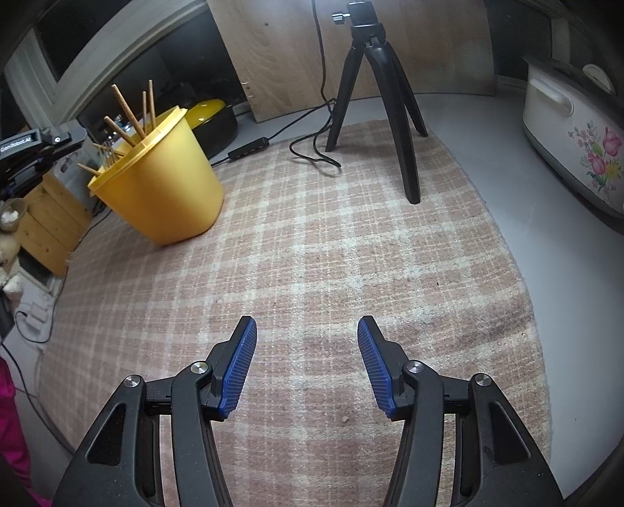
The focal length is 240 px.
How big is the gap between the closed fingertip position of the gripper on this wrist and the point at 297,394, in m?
0.067

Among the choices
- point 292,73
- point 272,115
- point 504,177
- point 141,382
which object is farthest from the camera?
point 272,115

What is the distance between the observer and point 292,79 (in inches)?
14.45

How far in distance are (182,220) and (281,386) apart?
212mm

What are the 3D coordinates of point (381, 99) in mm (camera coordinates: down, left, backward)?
(-313, -144, -378)

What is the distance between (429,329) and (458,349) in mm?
28

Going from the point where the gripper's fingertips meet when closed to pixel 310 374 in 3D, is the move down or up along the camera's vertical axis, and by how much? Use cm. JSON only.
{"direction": "down", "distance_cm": 4.8}

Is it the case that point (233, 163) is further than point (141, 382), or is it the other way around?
point (233, 163)

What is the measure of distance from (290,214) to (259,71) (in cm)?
33.7

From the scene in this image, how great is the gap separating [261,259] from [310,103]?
1.183 ft

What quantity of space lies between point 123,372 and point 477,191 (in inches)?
17.88

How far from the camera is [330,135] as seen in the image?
28.0 cm

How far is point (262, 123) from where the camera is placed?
1.426 ft

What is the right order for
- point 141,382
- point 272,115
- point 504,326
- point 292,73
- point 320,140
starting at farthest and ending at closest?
point 272,115
point 292,73
point 320,140
point 504,326
point 141,382

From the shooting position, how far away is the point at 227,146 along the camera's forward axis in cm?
41.5

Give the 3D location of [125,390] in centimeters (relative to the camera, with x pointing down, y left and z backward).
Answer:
(4.5, 6.3, -5.6)

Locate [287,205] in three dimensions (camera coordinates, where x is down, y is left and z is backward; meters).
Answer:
(-0.060, 0.022, -0.264)

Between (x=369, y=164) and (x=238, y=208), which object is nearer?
(x=369, y=164)

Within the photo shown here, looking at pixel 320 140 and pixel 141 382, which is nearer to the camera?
pixel 141 382

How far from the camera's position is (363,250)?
0.677 feet

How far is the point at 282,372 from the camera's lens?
16.7 centimetres

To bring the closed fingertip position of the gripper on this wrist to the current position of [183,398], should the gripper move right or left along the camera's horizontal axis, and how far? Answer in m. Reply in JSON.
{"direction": "left", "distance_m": 0.040}

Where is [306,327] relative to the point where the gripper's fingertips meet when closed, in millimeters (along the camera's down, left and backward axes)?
(17, 2, -53)

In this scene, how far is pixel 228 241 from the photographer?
260 millimetres

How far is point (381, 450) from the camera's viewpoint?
116 mm

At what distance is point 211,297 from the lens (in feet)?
0.734

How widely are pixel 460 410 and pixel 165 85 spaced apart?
761 mm
